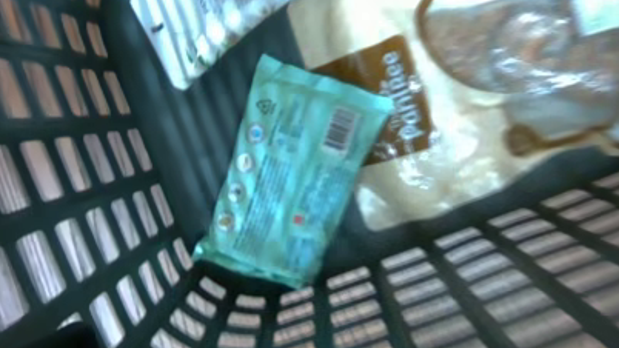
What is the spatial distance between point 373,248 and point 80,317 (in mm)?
181

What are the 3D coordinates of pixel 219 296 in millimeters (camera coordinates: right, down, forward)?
(-53, 74, 306)

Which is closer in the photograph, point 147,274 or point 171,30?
point 147,274

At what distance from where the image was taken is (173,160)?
323 mm

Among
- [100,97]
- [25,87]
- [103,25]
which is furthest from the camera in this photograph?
[103,25]

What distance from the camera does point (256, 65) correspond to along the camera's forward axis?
318mm

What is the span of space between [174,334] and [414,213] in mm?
157

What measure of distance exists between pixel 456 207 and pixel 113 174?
0.666 feet

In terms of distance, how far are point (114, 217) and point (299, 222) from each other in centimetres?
10.3

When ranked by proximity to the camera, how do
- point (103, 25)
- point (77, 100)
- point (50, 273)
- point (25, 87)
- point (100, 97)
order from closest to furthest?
point (50, 273), point (25, 87), point (77, 100), point (100, 97), point (103, 25)

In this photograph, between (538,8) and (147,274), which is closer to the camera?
(147,274)

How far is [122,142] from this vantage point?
28.7 cm

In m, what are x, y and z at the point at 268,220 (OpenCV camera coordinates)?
(-0.024, 0.029, 0.308)

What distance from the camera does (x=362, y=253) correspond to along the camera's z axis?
12.88 inches

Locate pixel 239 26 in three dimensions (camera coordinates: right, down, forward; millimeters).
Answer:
(-38, -82, 284)

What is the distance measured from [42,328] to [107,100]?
13.9 cm

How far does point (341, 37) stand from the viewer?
0.310 m

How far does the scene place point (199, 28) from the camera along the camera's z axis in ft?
0.945

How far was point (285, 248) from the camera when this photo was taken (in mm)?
307

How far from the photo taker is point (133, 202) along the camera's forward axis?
10.91 inches

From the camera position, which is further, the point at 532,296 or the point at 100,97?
the point at 100,97

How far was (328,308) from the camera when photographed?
277 millimetres

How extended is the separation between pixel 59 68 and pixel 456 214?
23.9 centimetres
